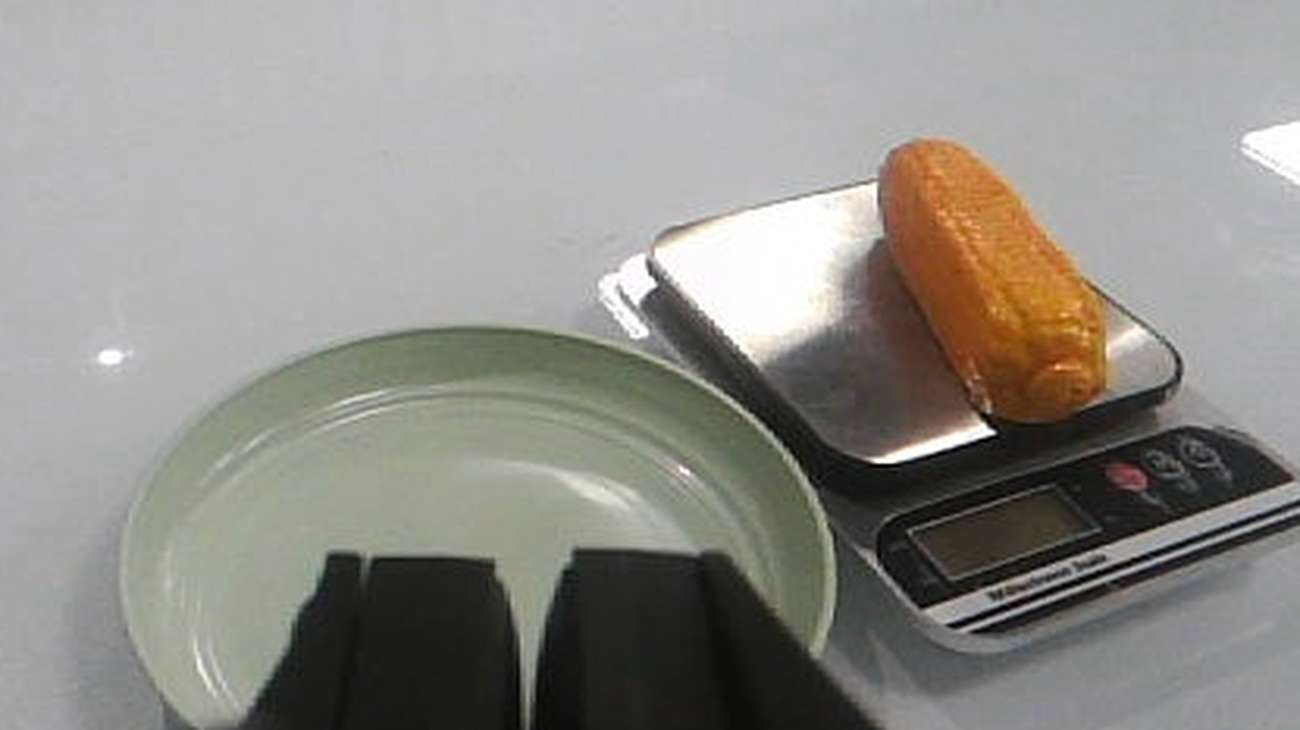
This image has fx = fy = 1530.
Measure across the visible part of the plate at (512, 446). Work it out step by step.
Real size ≈ 19.5 cm
Opposite edges: (123, 554), (793, 465)
Apparent size = √((793 - 123)² + (554 - 465)²) = 676 px
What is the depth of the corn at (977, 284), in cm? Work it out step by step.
Real size ≈ 4.3 cm
Opposite edges: (927, 315), (1050, 240)
Apparent size = √((1050 - 927)² + (315 - 240)²) = 144 px
Distance from the camera = focal length × real size / apparent size = 1530 × 4.3 / 144 = 45.7 cm
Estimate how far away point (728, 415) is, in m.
0.478
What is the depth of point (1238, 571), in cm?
47.4
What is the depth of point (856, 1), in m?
0.819
